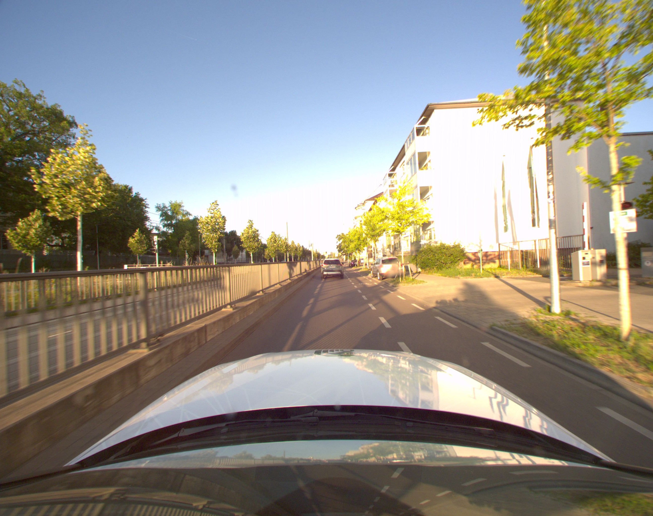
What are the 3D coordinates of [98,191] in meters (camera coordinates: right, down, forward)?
(-8.52, -2.34, 8.96)

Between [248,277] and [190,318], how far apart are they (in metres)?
2.84

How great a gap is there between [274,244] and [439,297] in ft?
108

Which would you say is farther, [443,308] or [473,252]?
[473,252]

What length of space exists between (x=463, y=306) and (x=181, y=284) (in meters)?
7.28

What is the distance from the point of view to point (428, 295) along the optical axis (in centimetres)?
968

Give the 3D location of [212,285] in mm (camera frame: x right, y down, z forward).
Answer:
(-2325, 556, 4796)

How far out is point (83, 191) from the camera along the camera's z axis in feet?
28.8

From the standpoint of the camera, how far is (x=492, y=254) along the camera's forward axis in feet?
66.2

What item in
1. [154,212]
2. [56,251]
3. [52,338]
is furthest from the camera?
[154,212]

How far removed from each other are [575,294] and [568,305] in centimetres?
202

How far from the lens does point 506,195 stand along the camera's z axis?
20024mm

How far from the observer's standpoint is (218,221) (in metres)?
19.0

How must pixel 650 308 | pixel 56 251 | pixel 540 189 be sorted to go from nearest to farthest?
pixel 650 308, pixel 540 189, pixel 56 251

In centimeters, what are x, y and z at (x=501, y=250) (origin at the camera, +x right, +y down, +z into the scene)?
(1388, -50, 1994)

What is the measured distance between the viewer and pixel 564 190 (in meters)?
20.0

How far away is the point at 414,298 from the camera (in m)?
9.50

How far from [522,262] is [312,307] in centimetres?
1951

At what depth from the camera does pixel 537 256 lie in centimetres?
1634

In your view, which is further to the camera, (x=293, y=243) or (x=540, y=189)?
(x=293, y=243)

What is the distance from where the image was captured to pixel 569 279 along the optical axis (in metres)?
9.91

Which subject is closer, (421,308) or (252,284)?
(252,284)

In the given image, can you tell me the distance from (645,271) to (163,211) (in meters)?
97.8
